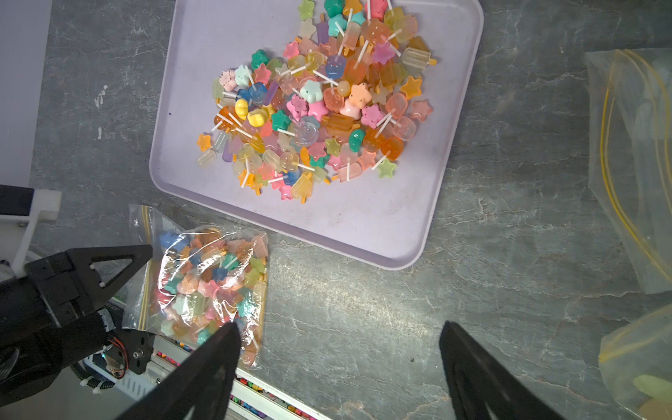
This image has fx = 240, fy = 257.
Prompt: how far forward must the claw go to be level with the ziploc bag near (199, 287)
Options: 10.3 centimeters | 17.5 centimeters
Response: 17.5 centimeters

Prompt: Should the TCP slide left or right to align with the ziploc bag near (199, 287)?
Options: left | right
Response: left

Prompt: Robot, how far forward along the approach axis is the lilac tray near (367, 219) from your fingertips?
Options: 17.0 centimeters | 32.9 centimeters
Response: 17.0 centimeters

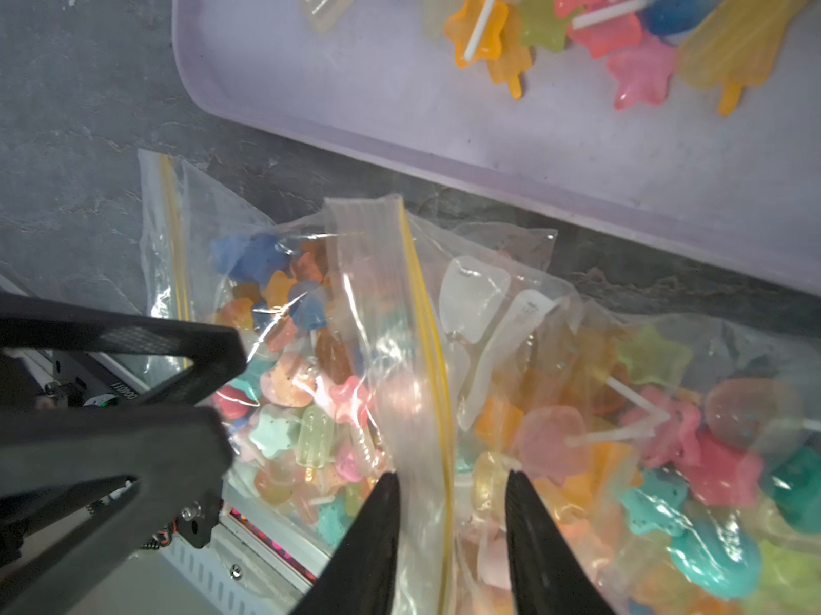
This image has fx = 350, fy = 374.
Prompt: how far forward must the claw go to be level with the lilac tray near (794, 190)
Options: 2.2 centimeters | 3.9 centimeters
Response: 3.9 centimeters

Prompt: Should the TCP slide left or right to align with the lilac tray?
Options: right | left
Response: right

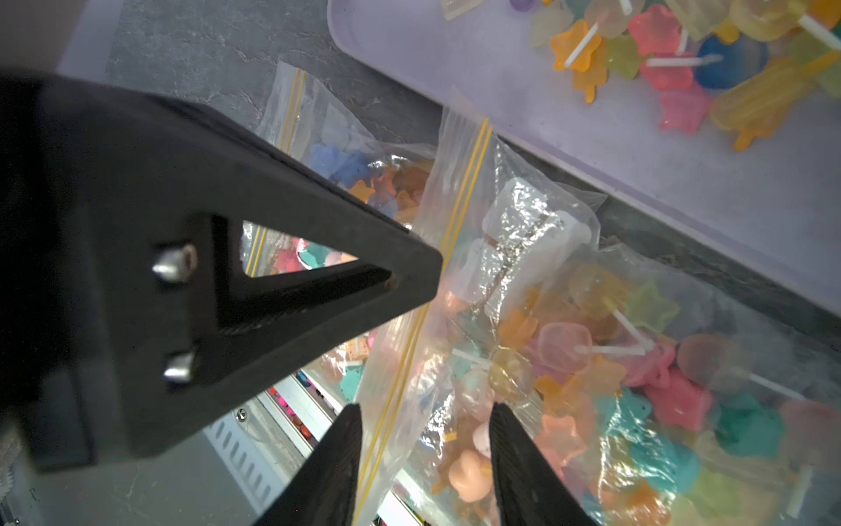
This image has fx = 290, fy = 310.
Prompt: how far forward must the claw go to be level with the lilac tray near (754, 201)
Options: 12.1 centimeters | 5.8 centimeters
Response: 5.8 centimeters

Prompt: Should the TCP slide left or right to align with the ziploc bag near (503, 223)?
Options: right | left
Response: right

